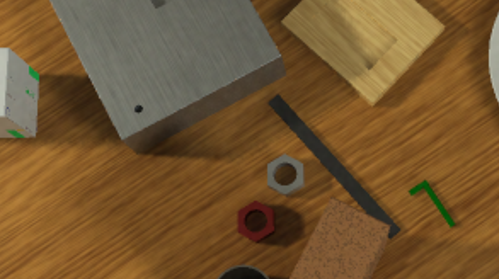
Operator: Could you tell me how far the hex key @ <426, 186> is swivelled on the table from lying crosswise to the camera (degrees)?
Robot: 58
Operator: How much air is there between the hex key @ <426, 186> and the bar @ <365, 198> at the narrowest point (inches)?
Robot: 1
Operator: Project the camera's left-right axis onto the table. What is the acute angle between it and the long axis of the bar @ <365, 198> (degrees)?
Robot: 49
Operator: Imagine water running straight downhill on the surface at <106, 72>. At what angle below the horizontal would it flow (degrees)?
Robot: 0
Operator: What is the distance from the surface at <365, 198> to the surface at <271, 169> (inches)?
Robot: 3
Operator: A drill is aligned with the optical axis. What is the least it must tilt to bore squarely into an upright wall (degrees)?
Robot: 77
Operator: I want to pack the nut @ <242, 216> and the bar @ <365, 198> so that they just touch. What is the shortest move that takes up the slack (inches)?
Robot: 2
